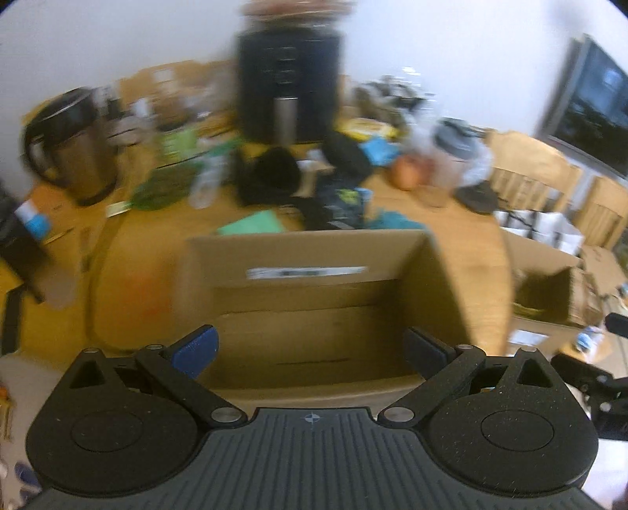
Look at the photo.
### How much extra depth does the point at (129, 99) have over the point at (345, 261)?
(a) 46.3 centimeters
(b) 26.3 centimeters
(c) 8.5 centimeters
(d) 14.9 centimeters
(a) 46.3 centimeters

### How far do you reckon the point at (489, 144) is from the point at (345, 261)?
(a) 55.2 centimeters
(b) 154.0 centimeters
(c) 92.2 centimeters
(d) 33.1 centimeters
(a) 55.2 centimeters

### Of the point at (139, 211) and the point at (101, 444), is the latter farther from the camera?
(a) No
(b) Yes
(a) No

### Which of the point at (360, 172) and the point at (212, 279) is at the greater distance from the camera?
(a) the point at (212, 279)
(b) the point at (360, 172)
(b) the point at (360, 172)

